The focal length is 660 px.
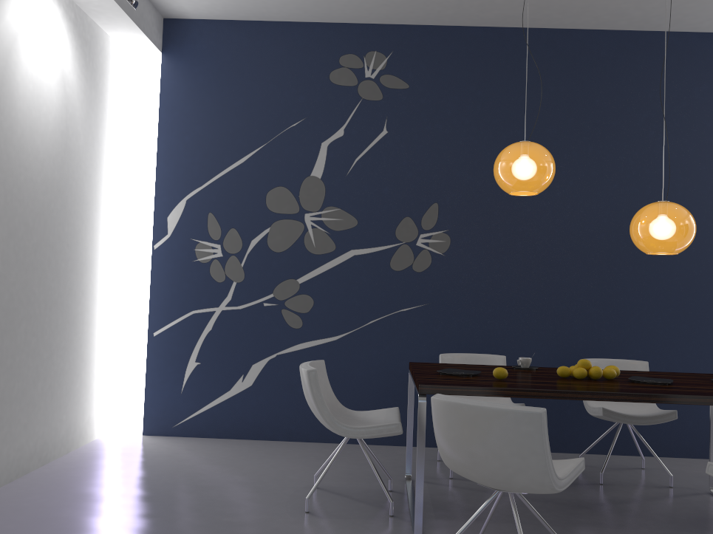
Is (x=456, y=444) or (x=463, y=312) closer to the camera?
(x=456, y=444)

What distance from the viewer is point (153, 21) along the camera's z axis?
5334 millimetres

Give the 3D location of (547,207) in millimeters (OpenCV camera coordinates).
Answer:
(1578, -493, 5381)

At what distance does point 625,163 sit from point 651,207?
1754 mm

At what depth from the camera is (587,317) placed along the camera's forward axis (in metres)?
5.33

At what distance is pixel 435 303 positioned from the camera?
5378 mm

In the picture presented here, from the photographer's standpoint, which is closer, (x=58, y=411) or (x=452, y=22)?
(x=58, y=411)

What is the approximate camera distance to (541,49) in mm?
5437

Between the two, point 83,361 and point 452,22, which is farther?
point 452,22

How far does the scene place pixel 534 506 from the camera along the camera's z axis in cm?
389

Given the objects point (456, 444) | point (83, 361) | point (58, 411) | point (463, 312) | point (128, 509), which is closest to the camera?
point (456, 444)

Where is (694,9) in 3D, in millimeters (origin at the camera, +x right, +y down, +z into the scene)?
(2592, -1975, 4987)

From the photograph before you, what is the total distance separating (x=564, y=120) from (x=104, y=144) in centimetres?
372

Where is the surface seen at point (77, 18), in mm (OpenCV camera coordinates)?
(-1980, -1760, 4672)

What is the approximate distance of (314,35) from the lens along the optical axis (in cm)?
551

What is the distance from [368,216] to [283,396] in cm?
164

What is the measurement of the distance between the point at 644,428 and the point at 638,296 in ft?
3.51

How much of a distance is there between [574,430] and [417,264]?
1846 millimetres

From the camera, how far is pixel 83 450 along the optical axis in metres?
4.85

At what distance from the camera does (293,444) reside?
5287 millimetres

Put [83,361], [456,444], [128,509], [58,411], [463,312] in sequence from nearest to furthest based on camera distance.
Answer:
[456,444]
[128,509]
[58,411]
[83,361]
[463,312]

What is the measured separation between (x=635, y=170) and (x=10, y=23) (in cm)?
462

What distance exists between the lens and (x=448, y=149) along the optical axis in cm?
543
